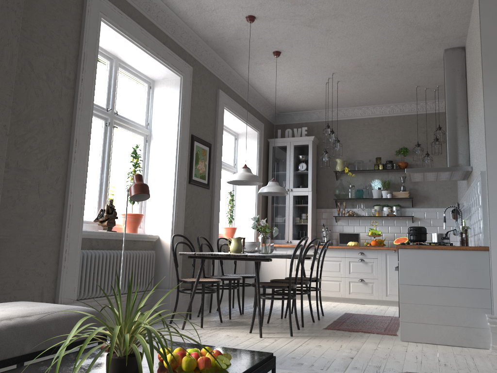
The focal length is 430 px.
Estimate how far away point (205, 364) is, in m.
1.701
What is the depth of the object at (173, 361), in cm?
173.0
